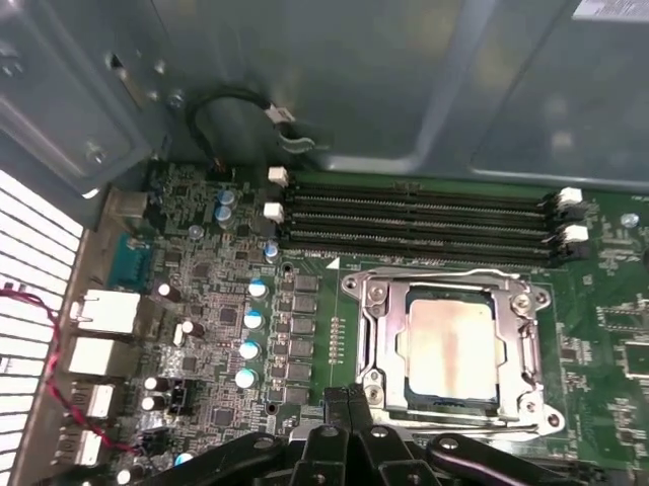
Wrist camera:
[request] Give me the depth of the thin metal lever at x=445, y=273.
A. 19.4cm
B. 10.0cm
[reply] A
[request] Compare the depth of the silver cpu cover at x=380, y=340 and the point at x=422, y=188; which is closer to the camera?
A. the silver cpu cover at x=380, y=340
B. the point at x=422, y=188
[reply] A
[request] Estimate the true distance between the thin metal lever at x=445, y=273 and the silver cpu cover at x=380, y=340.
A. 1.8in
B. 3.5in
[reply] A
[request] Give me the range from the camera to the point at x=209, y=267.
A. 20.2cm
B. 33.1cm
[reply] A
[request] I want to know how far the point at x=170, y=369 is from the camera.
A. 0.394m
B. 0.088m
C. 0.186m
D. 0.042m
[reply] C
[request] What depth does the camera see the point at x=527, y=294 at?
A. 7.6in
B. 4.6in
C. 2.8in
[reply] A
